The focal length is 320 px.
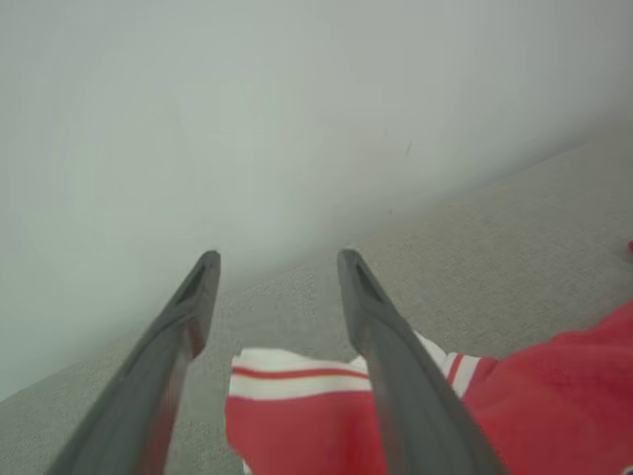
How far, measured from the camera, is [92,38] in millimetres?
254

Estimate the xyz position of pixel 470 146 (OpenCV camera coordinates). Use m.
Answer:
(0.223, -0.133, 0.495)

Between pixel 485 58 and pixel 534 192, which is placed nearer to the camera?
pixel 534 192

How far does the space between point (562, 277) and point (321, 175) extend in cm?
26.5

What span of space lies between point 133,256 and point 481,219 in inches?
15.76

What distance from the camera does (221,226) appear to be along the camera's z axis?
15.60 inches

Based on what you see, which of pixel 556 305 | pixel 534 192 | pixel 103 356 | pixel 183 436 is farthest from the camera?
pixel 534 192

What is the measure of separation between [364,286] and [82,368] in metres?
0.332

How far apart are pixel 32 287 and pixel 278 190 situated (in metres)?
0.324

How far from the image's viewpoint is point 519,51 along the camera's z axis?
0.443 meters

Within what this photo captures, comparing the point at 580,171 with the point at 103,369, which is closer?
the point at 103,369

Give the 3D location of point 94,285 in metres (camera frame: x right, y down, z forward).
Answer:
(-0.281, 0.060, 0.364)

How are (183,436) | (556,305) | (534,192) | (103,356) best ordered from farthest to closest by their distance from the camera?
(534,192)
(103,356)
(556,305)
(183,436)

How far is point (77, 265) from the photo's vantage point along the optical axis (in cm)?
34.3

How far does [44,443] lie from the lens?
0.215m

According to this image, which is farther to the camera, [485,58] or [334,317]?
[485,58]

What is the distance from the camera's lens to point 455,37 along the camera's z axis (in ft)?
1.305

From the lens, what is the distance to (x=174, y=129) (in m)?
0.319

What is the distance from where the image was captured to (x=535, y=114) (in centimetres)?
51.3

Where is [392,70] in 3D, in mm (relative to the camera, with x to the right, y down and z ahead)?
(87, -194, 386)

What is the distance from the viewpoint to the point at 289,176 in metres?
0.400

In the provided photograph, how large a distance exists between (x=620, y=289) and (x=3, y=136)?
53.4cm

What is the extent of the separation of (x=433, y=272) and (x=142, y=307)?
1.204 ft
